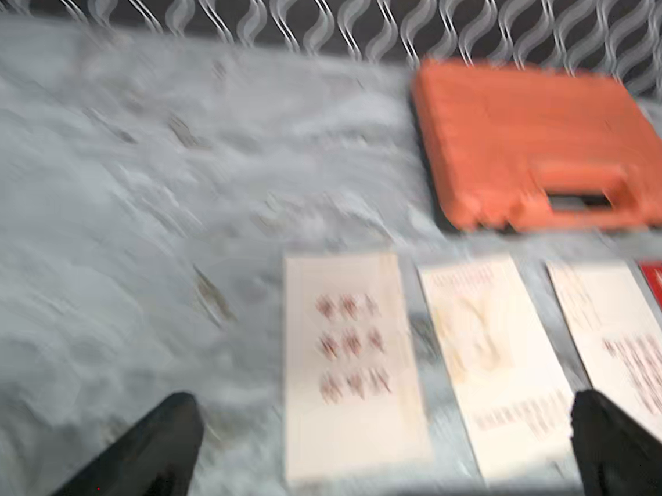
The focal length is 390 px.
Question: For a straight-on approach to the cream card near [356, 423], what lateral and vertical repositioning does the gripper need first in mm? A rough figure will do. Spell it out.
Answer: Left: twenty-one millimetres, then down: one hundred fifty-six millimetres

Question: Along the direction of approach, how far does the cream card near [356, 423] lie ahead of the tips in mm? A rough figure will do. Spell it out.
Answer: One hundred five millimetres

